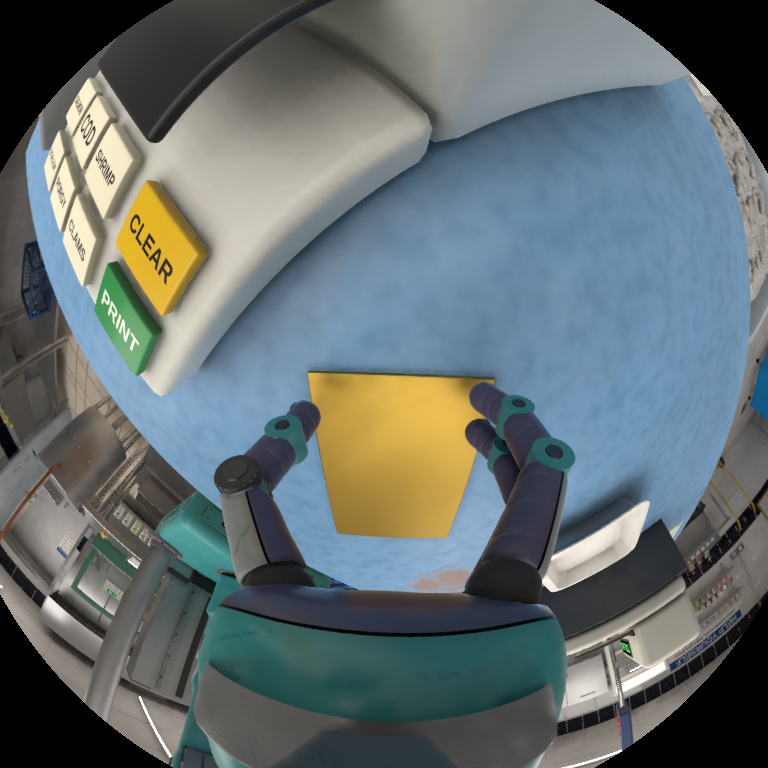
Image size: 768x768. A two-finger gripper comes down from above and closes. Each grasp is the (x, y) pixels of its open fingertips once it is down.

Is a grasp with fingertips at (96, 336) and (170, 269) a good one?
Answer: No

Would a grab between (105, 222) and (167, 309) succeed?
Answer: No

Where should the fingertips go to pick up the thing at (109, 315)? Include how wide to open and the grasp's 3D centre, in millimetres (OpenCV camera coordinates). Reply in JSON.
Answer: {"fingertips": [[111, 240], [157, 390]], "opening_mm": 83, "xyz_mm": [-124, -33, 82]}

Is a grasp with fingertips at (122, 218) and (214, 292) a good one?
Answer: Yes

